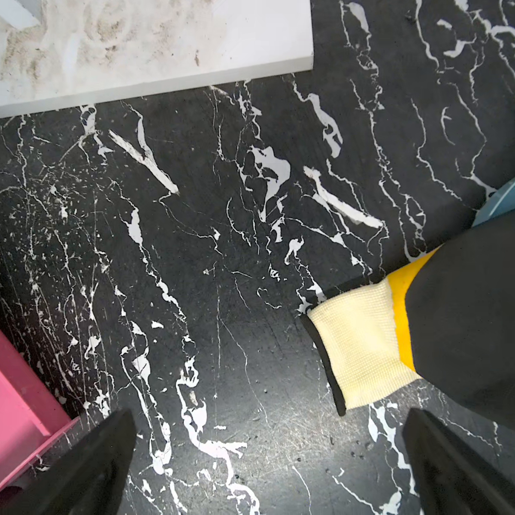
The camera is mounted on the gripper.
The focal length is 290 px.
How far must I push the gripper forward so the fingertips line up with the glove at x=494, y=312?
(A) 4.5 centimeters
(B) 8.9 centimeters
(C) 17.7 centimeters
B
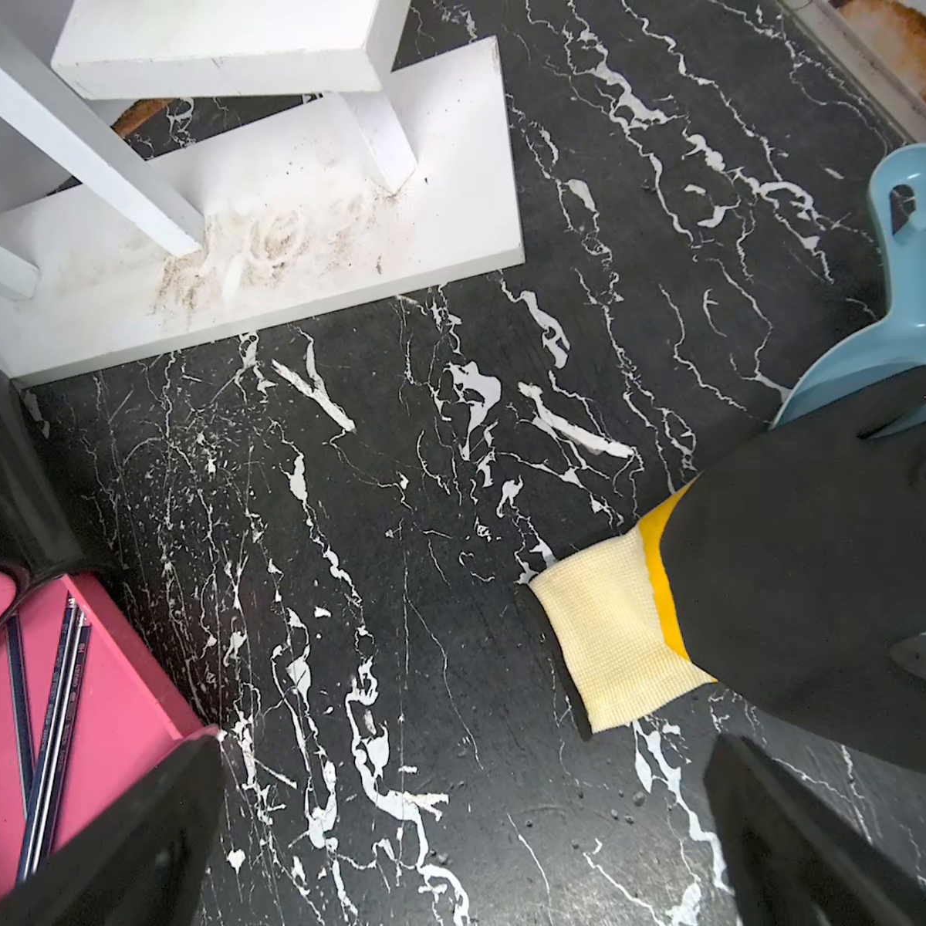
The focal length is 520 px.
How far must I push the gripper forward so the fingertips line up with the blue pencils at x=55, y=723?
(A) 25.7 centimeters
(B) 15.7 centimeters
B
